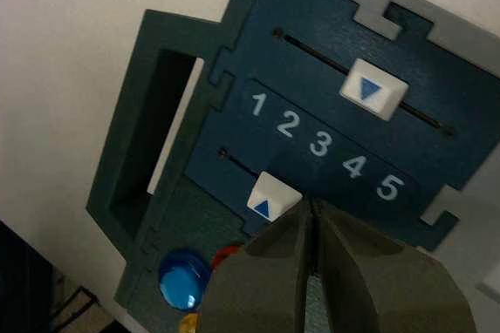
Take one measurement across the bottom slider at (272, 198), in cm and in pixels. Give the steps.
Physical span ≈ 1.6 cm
Opposite edges: (261, 217), (283, 182)
Span in pixels = √((283 - 261)² + (217 - 182)²) = 41 px
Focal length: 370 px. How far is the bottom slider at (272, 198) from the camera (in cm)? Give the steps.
Distance from the camera = focal length × physical span / span in pixels = 370 × 1.6 / 41 = 14.4 cm
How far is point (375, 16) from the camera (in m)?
0.126
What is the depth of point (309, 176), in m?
0.148
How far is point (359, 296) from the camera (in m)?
0.079
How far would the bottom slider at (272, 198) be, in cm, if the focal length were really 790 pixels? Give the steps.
Distance from the camera = focal length × physical span / span in pixels = 790 × 1.6 / 41 = 30.8 cm
